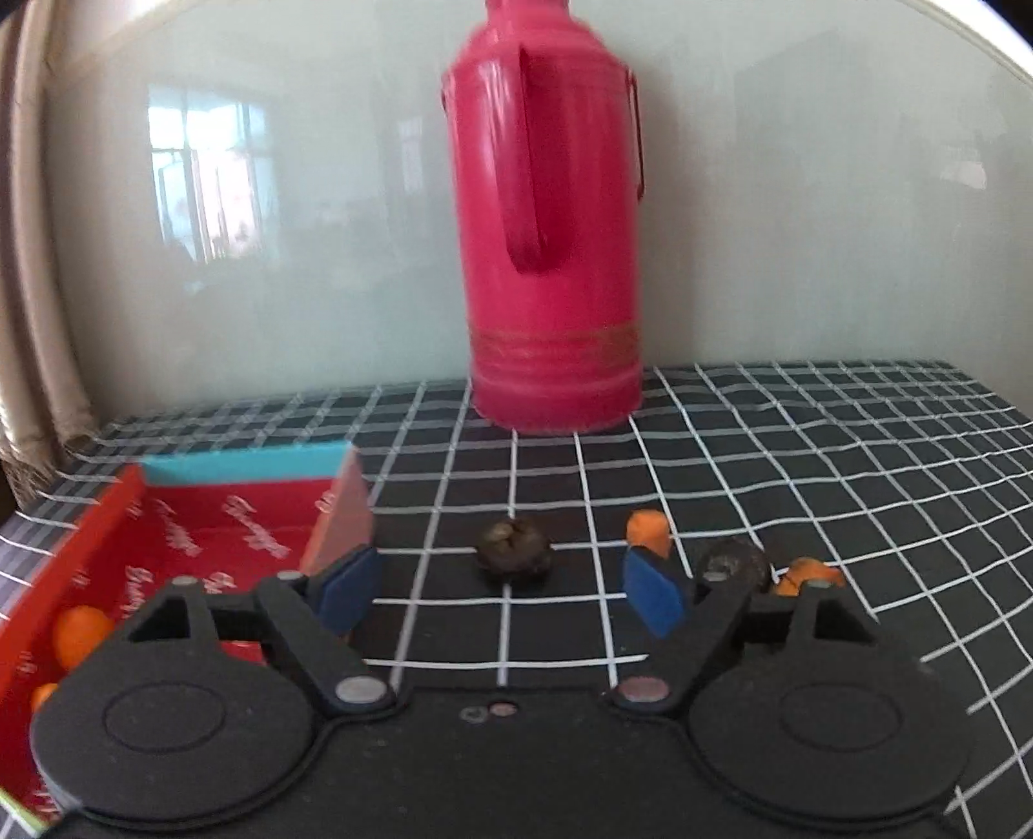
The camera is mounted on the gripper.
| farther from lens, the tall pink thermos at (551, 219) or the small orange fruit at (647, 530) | the tall pink thermos |
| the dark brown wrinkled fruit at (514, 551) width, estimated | 4 cm |
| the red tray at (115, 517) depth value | 22 cm |
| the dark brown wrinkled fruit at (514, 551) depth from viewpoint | 23 cm |
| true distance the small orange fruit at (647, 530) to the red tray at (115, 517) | 31 cm |
